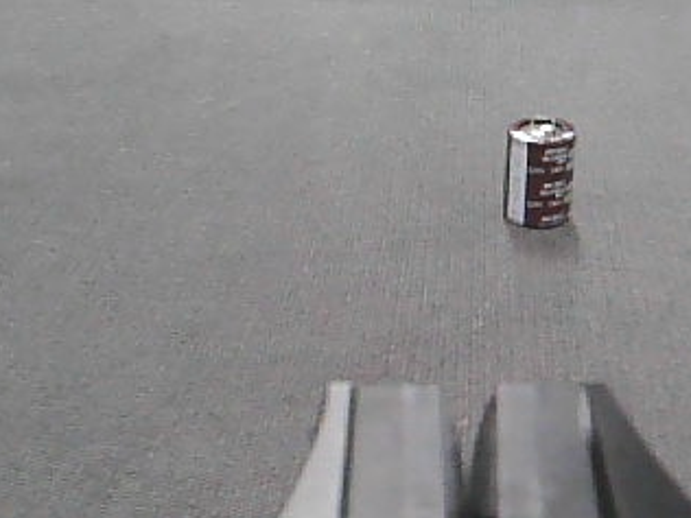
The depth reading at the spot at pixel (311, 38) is 0.72 m.
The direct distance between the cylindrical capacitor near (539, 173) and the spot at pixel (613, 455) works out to 0.37 m.
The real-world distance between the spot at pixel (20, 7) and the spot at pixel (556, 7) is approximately 0.38 m.
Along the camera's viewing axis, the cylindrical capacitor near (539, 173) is 0.46 m out.
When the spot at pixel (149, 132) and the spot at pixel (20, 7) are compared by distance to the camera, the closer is the spot at pixel (149, 132).
